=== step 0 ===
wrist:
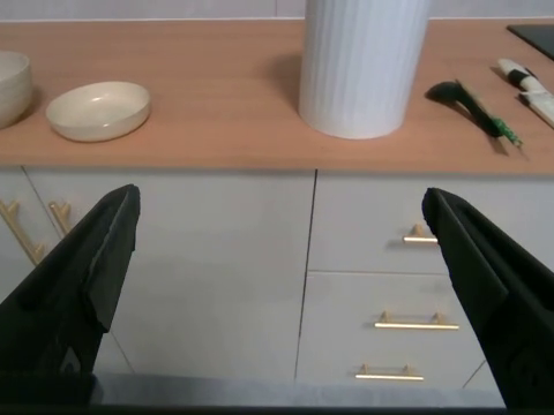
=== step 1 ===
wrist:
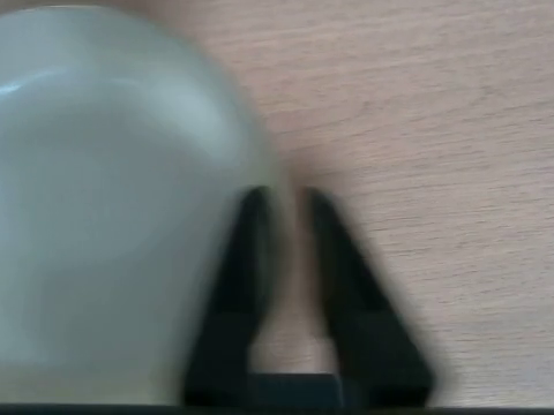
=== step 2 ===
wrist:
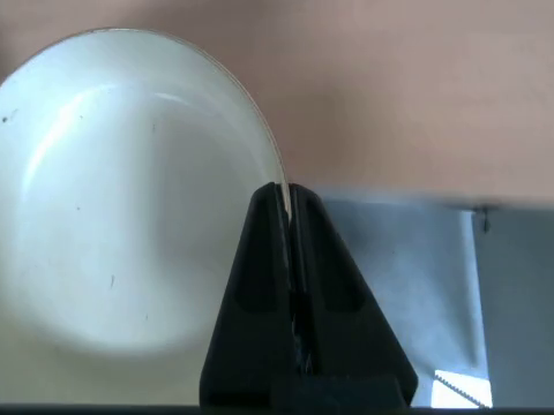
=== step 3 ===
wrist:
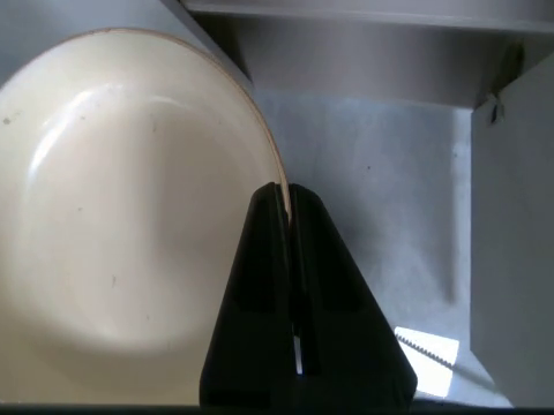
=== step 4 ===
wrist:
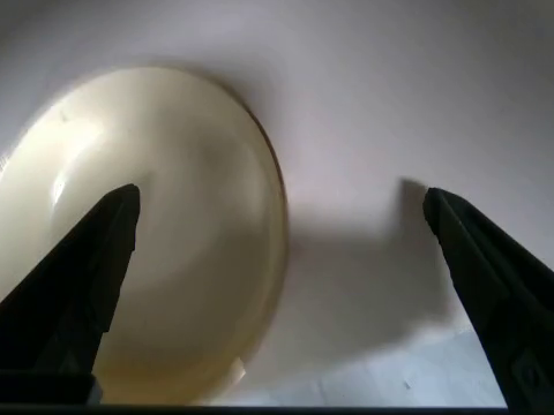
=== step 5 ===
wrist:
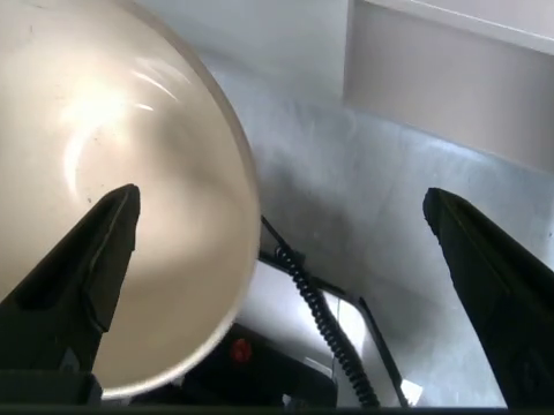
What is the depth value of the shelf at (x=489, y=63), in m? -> 0.527 m
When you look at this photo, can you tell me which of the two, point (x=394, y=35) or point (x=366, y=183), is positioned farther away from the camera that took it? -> Point (x=366, y=183)
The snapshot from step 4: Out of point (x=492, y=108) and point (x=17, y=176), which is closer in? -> Point (x=492, y=108)
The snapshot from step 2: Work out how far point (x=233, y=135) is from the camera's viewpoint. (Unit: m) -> 0.154 m
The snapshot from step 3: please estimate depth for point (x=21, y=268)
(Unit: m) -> 0.163 m
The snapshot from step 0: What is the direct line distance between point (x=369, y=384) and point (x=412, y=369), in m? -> 0.134 m
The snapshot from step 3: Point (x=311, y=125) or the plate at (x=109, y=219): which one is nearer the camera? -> The plate at (x=109, y=219)
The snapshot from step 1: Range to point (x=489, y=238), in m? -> 0.137 m
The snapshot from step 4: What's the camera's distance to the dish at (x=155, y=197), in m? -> 0.166 m
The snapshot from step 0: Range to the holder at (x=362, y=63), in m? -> 0.395 m
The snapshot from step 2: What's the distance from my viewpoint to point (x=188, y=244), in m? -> 0.162 m
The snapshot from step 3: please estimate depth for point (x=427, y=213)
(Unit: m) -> 0.729 m
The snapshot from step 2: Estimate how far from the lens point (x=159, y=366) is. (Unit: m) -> 0.161 m
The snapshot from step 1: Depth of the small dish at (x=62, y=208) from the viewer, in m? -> 0.140 m
